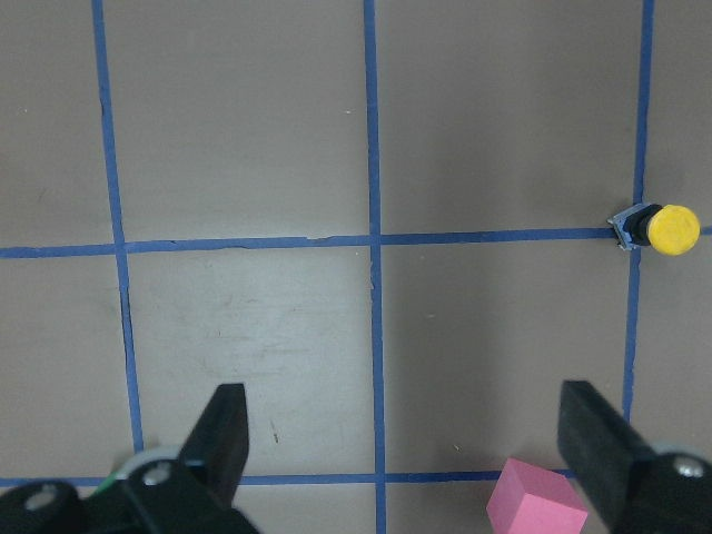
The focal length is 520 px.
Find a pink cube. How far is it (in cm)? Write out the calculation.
Pixel: (535, 501)
Edge pixels: (492, 496), (577, 496)
Size in pixels = 577 − 492 = 85 px
Physical size ≈ 7.9 cm
Distance = focal length × physical size ÷ size in pixels = 520 × 7.9 ÷ 85 = 48.3 cm
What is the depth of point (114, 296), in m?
0.50
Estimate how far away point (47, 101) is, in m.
0.47
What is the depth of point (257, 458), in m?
0.52
